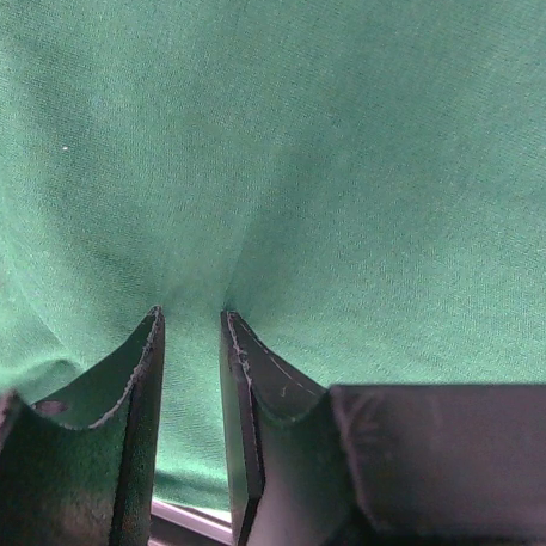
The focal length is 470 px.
Question: What's the lateral misalignment of the green cloth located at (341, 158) relative to the jaws (millimetres)?
Answer: right by 37

Question: What is the forward (approach-axis) distance from the jaw tips to the green cloth (millimetres)? Just the number.
Answer: 12

